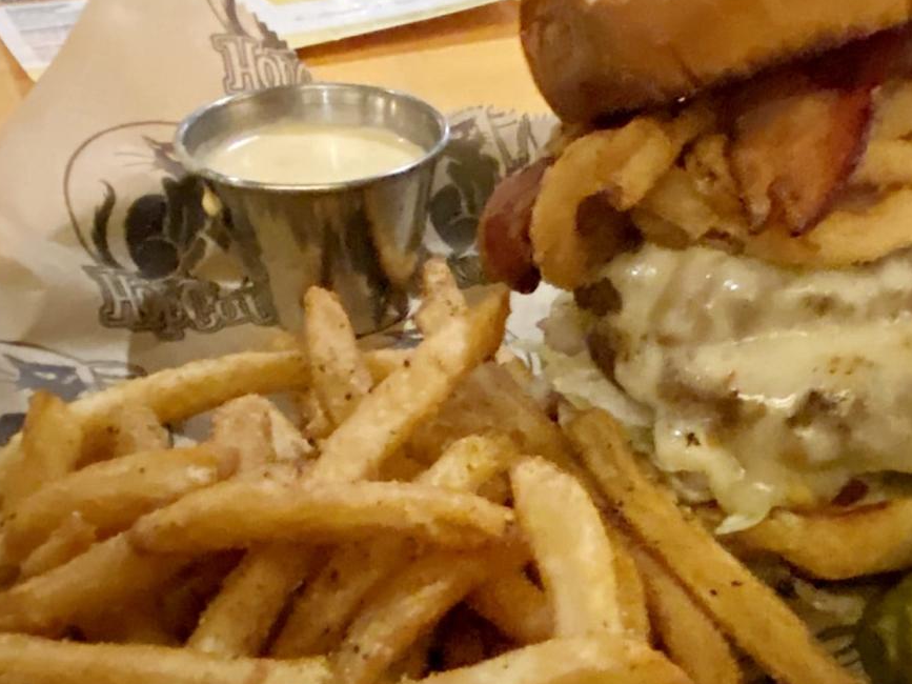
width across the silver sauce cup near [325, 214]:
0.060 m.
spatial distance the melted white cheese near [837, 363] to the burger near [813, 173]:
0.037 m.
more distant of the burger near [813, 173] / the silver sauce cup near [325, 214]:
The silver sauce cup.
